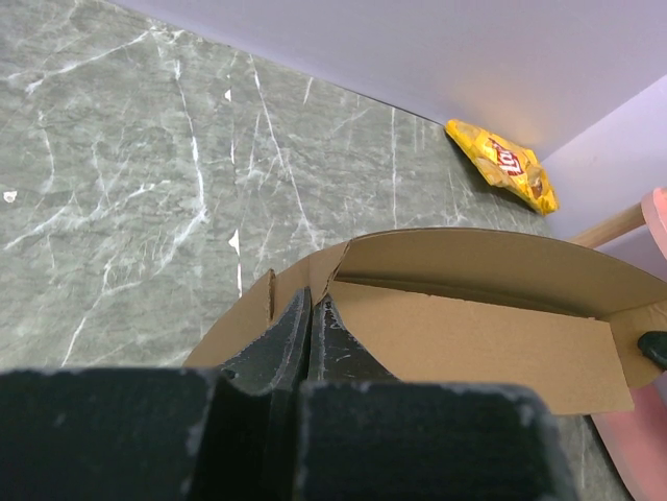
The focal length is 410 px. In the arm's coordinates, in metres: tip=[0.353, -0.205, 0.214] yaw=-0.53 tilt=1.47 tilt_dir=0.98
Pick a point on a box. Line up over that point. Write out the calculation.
Box: at (471, 305)
Where the gripper would land: (315, 301)
Gap right in the picture ≈ 0.111 m
Gap up in the picture ≈ 0.035 m
Picture right, in the arm's axes = (cos(yaw), sin(yaw)) = (cos(-0.53), sin(-0.53)) = (0.863, -0.506)
Picture up, in the arm's axes = (-sin(yaw), cos(yaw)) = (0.506, 0.863)
Move = gap right * picture right + gap up * picture up = 0.111 * (0.863, -0.506) + 0.035 * (0.506, 0.863) = (0.114, -0.026) m
Target = tip + move = (0.353, -0.205) + (0.114, -0.026) = (0.467, -0.231) m
Length of the move = sqrt(0.114^2 + (-0.026)^2) = 0.117 m
Lined up already (within 0.02 m)? 0.117 >= 0.02, so no
